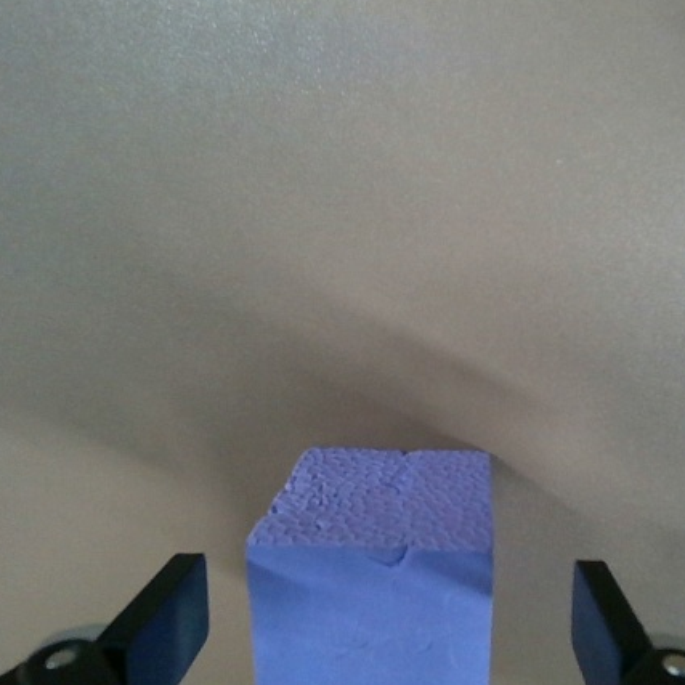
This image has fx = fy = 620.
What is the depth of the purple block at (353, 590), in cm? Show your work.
Physical size ≈ 5.8 cm
Edges: (249, 590), (491, 590)
Size in pixels = 491 - 249 = 242 px
Distance = focal length · physical size / size in pixels = 620 · 5.8 / 242 = 14.9 cm
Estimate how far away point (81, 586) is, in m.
0.224
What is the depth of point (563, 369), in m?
0.189
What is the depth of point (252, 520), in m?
0.211
